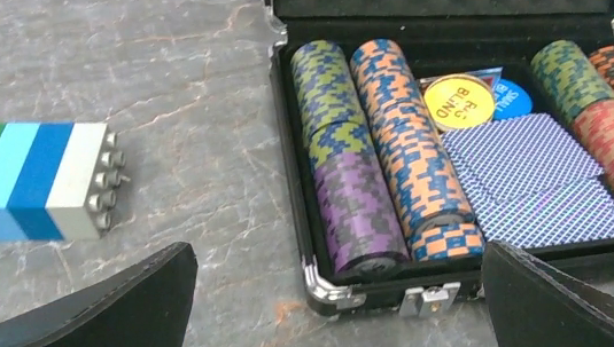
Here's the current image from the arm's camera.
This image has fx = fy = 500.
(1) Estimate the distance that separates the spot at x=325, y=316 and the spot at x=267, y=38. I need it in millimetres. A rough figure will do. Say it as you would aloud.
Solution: two hundred sixty-five millimetres
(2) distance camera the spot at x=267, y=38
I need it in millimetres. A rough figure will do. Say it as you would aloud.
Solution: four hundred twenty-seven millimetres
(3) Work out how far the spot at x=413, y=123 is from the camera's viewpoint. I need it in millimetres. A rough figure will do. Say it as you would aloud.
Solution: two hundred ninety-six millimetres
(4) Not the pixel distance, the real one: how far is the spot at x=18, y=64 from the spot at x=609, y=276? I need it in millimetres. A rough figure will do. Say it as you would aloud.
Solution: four hundred thirty-two millimetres
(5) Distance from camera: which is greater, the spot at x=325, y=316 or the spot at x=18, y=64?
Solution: the spot at x=18, y=64
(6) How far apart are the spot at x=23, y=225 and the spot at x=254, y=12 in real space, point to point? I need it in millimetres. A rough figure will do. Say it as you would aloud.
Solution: two hundred sixty-nine millimetres
